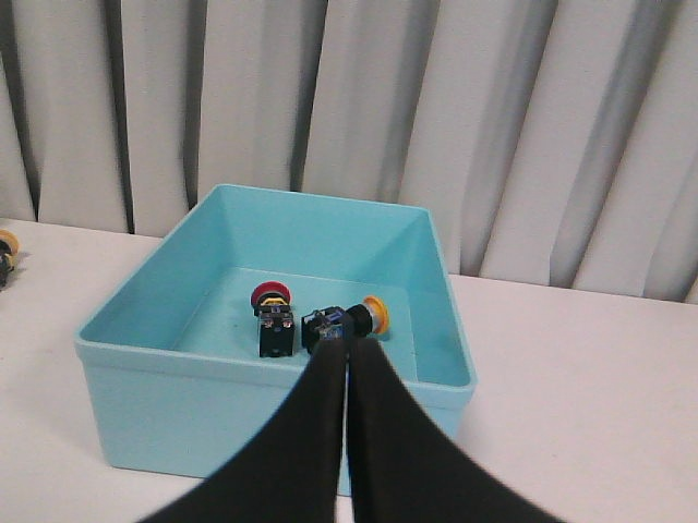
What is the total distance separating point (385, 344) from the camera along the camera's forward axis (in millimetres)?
518

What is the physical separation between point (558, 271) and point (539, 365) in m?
0.20

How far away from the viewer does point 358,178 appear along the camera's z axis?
24.93 inches

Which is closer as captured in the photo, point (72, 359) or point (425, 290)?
point (72, 359)

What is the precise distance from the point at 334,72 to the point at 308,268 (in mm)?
216

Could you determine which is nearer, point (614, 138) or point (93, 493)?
point (93, 493)

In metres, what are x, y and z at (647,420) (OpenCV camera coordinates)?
(0.259, 0.147, 0.466)

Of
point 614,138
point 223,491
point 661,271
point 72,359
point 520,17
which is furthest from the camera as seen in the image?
point 661,271

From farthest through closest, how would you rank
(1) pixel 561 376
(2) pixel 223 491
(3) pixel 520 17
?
(3) pixel 520 17
(1) pixel 561 376
(2) pixel 223 491

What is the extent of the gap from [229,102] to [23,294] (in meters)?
0.28

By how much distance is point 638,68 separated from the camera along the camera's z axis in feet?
1.86

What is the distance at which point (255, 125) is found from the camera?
23.46 inches

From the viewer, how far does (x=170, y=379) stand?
0.31 metres

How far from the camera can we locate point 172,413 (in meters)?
0.32

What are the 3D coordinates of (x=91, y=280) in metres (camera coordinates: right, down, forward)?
(-0.266, 0.033, 0.565)

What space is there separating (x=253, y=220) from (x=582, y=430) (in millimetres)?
379

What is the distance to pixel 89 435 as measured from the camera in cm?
37.6

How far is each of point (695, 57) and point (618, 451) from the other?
0.39 meters

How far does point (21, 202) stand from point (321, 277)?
0.39 m

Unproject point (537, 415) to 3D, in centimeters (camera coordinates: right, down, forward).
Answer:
(16.0, 14.0, 45.2)

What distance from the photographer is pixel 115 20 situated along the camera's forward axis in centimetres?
58.3

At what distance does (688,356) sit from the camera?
567mm

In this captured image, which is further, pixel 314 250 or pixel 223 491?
pixel 314 250
